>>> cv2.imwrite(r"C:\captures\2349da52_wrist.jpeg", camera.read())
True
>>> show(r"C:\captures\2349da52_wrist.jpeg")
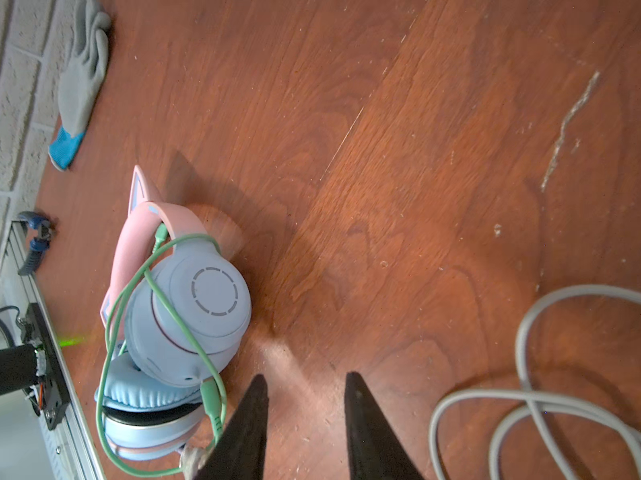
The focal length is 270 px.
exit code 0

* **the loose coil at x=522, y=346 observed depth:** 0.14 m.
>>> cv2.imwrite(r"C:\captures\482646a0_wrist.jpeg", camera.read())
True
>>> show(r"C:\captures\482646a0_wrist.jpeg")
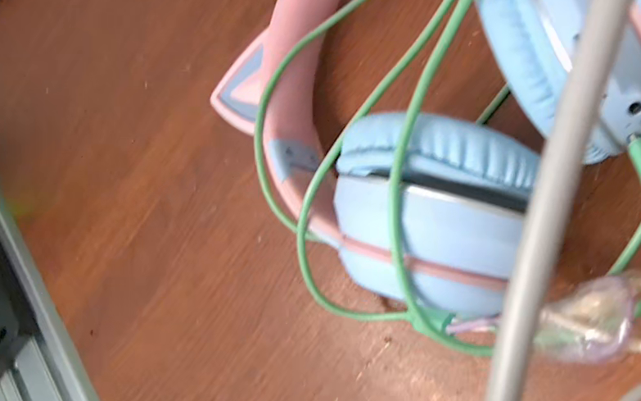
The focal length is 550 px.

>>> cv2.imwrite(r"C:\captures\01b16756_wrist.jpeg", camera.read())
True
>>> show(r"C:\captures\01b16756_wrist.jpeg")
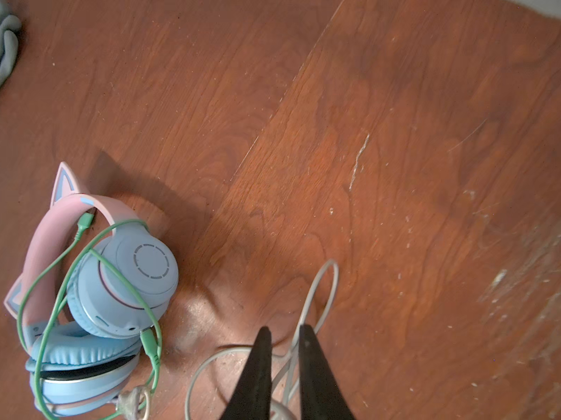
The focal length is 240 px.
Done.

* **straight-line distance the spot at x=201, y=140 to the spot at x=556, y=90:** 0.32 m.
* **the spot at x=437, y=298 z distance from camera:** 0.20 m.
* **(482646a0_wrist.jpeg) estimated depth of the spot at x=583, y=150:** 0.06 m.
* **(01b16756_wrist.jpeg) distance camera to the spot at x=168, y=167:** 0.27 m.
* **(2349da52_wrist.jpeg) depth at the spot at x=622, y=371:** 0.12 m.
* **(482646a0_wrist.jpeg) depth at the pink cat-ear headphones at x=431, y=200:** 0.16 m.
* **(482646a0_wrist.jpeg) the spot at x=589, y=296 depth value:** 0.15 m.
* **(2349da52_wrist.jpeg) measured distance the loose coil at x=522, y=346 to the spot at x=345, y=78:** 0.18 m.
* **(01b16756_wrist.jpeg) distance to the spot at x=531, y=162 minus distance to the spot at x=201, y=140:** -0.07 m.
